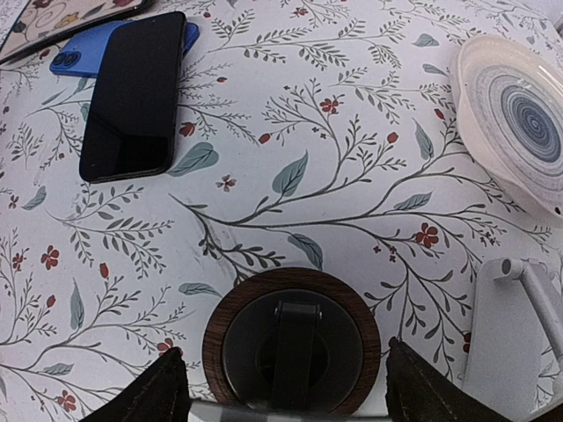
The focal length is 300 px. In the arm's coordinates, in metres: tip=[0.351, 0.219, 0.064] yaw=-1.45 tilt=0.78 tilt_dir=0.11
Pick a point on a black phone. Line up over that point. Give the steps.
Black phone: pixel (127, 142)
Spot straight below the gripper: (285, 351)
Error right in the image ≈ -0.099 m
Error up in the image ≈ 0.118 m
Image right, in the arm's axes = (cos(yaw), sin(yaw)) = (cos(-1.45), sin(-1.45)) = (0.121, -0.993)
Image up, in the arm's axes = (-sin(yaw), cos(yaw)) = (0.993, 0.121)
Move = error right × image right + error up × image up = -0.099 × (0.121, -0.993) + 0.118 × (0.993, 0.121) = (0.105, 0.113) m
Target = tip + move = (0.351, 0.219) + (0.105, 0.113) = (0.456, 0.332) m
Distance to move = √(0.105² + 0.113²) = 0.154 m
Lined up before moving (within 0.02 m)? 0.154 ≥ 0.02, so no
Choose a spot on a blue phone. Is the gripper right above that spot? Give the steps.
Blue phone: pixel (81, 56)
Spot straight below the gripper: (285, 351)
Error right in the image ≈ -0.181 m
Error up in the image ≈ 0.220 m
Image right, in the arm's axes = (cos(yaw), sin(yaw)) = (cos(-1.45), sin(-1.45)) = (0.121, -0.993)
Image up, in the arm's axes = (-sin(yaw), cos(yaw)) = (0.993, 0.121)
Move = error right × image right + error up × image up = -0.181 × (0.121, -0.993) + 0.220 × (0.993, 0.121) = (0.197, 0.206) m
Target = tip + move = (0.351, 0.219) + (0.197, 0.206) = (0.548, 0.425) m
Distance to move = √(0.197² + 0.206²) = 0.285 m
Lined up (within 0.02 m)? 0.285 ≥ 0.02, so no
